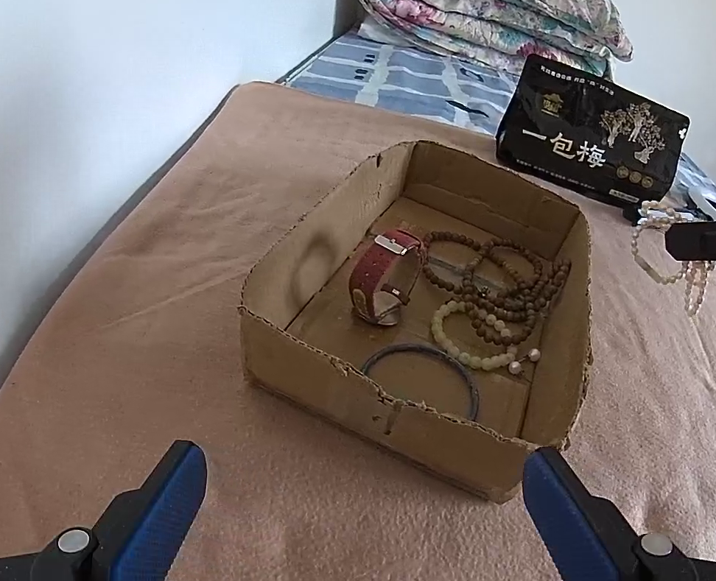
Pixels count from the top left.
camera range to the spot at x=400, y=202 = 40.6 cm
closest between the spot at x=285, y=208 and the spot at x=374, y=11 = the spot at x=285, y=208
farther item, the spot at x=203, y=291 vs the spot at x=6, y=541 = the spot at x=203, y=291
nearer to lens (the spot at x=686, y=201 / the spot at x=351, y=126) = the spot at x=351, y=126
